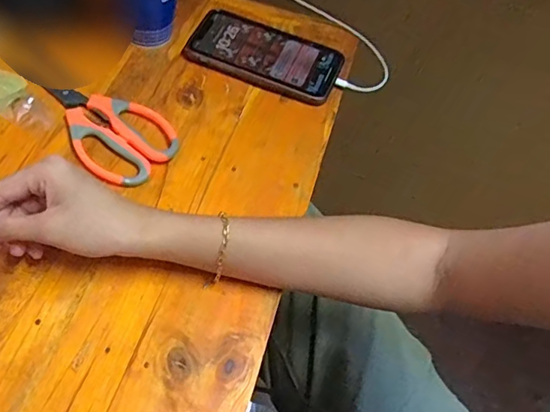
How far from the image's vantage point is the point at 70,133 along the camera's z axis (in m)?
0.427

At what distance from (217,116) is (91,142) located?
0.393 feet

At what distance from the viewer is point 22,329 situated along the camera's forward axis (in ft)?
1.084

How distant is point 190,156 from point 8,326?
8.14 inches

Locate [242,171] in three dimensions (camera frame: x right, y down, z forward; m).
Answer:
(-0.030, -0.030, 0.448)

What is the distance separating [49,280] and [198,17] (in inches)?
13.29

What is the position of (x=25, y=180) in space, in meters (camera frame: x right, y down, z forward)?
(-0.170, -0.018, 0.322)

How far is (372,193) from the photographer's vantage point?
0.664 metres

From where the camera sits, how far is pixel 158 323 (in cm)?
35.3

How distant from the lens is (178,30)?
53.4 centimetres

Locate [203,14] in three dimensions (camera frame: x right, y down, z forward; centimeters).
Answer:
(-7.9, -20.8, 55.2)

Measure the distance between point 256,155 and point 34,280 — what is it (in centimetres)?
22.2

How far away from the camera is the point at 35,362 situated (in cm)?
32.0

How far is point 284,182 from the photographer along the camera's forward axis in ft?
1.472

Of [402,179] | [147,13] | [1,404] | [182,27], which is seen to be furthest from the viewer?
[402,179]

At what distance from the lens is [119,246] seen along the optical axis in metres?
0.333

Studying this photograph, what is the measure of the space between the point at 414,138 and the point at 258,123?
210mm

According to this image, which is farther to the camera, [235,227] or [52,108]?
[52,108]

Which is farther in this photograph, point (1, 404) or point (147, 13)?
point (147, 13)

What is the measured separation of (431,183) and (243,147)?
28.2 cm

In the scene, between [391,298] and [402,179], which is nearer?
[391,298]

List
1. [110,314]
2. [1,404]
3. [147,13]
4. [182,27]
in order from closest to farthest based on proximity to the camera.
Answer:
[1,404] < [110,314] < [147,13] < [182,27]

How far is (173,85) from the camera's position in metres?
0.492
